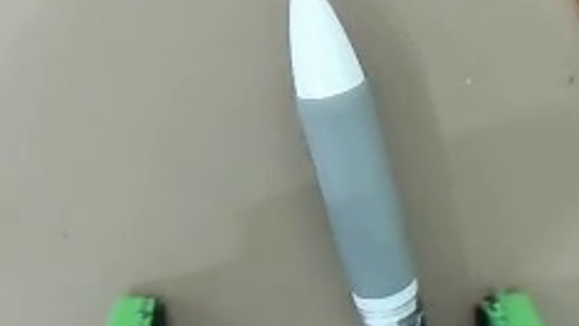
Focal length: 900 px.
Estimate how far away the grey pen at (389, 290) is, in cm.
14.1
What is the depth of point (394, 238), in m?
0.138
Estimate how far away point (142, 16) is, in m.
0.135
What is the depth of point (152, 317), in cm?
14.1
